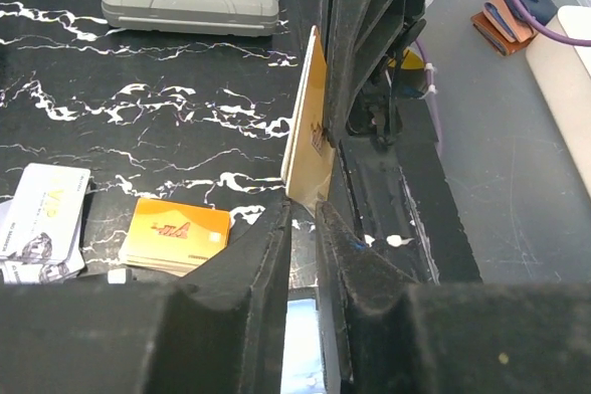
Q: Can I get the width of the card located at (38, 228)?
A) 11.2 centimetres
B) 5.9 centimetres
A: B
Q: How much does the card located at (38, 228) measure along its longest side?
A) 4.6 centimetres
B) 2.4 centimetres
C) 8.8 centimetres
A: C
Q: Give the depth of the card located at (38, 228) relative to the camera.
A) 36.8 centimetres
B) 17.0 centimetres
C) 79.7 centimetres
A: A
